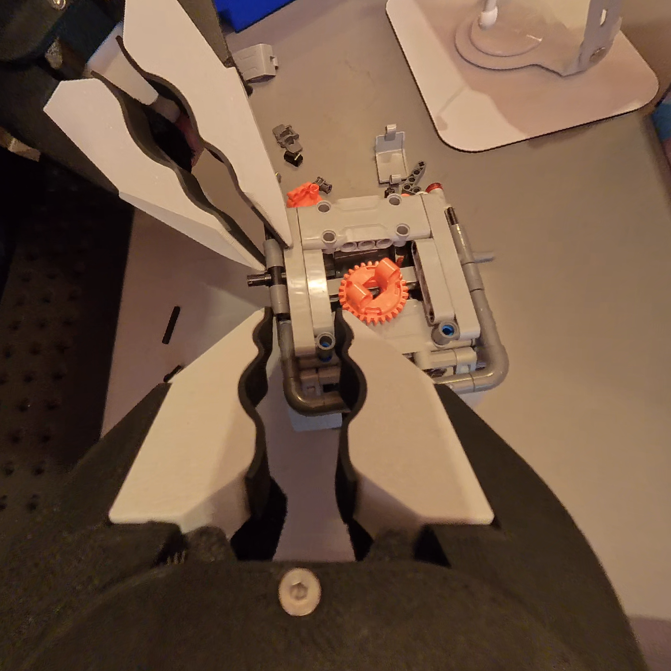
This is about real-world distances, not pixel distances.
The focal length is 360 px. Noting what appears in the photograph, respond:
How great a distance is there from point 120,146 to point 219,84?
0.045m

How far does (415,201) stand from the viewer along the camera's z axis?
165mm

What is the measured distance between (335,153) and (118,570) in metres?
0.334

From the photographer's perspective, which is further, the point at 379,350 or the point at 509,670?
the point at 379,350

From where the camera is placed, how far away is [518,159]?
0.300 m

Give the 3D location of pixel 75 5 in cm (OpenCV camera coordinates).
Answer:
(-9.4, -11.8, 12.3)

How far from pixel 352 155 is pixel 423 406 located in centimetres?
28.7

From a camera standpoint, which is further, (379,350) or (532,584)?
(379,350)

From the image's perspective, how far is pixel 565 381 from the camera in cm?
23.7

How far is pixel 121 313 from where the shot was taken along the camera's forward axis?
279 millimetres

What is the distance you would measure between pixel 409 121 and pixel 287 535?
341mm

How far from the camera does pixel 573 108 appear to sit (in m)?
0.308

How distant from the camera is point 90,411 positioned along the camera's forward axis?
0.241 metres

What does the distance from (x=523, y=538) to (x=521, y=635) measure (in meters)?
0.018

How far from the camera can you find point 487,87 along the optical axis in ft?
1.065

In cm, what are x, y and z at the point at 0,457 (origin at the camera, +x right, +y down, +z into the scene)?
(-23.2, 8.4, 22.3)

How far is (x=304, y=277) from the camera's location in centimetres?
14.7

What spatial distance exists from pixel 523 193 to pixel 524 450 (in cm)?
19.0

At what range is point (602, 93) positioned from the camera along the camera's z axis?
0.311 metres

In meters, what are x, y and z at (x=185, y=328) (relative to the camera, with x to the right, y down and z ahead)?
(-0.119, -0.006, 0.270)
